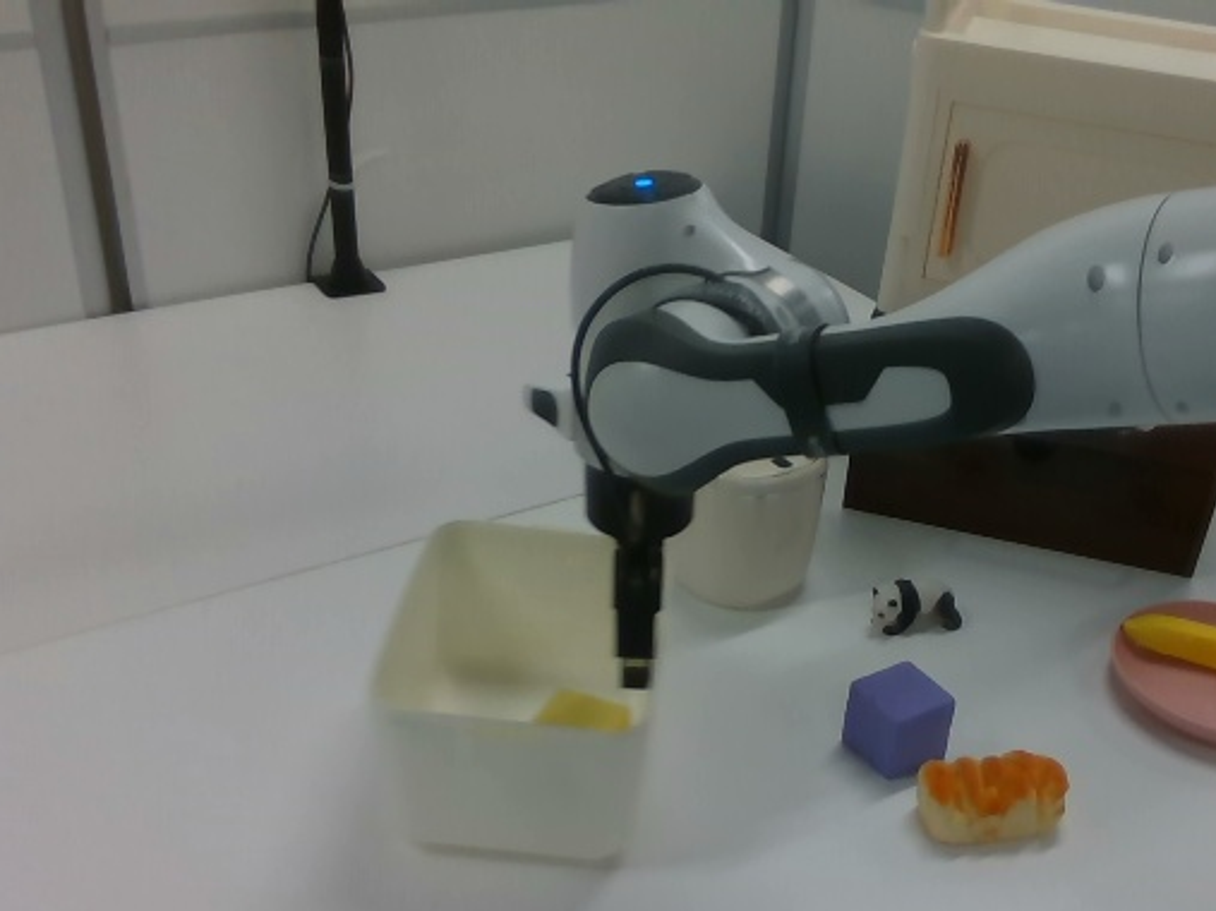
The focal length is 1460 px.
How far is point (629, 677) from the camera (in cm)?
100.4
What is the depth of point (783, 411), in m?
0.732
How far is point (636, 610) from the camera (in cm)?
95.5
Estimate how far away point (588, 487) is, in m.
0.958
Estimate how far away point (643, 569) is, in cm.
97.3
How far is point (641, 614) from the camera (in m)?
0.955
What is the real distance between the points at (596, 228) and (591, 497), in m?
0.190
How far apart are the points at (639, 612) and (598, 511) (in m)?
0.071
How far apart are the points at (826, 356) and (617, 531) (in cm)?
28.7
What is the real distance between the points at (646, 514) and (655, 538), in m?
0.020
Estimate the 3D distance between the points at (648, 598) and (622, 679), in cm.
9.0
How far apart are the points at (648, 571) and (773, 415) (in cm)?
25.9
